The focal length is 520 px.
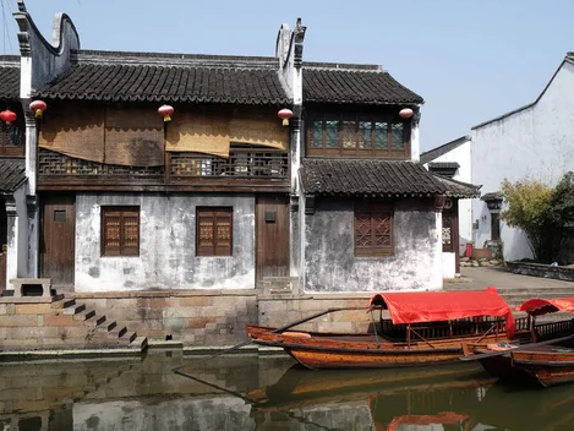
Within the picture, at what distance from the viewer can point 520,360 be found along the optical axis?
8.97 metres

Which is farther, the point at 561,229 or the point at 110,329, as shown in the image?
the point at 561,229

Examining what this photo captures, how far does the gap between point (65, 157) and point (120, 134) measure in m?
1.46

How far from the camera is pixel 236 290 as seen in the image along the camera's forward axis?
1307 centimetres

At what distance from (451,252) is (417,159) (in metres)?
3.98

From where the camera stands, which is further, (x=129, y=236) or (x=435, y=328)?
(x=129, y=236)

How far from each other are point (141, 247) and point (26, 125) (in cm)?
406

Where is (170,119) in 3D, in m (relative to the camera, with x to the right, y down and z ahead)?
(-2.92, -2.42, 13.30)

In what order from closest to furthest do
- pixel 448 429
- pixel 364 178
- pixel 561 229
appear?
pixel 448 429, pixel 364 178, pixel 561 229

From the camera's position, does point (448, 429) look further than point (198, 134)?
No

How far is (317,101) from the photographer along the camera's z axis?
13.6 m

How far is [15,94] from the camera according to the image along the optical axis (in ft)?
43.2

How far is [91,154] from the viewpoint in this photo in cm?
1327

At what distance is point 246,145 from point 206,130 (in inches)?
43.0

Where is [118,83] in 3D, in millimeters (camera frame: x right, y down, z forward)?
(-4388, -3429, 13830)

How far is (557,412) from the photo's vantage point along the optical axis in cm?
870

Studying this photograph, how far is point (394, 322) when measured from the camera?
10.2 meters

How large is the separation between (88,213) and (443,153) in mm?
18275

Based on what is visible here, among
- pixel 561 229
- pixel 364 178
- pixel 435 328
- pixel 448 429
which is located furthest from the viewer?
pixel 561 229

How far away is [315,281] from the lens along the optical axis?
505 inches

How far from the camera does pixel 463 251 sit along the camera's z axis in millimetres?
24903

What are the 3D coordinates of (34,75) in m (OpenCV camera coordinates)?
(-6.10, -3.40, 12.99)

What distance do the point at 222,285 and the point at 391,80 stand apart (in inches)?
314
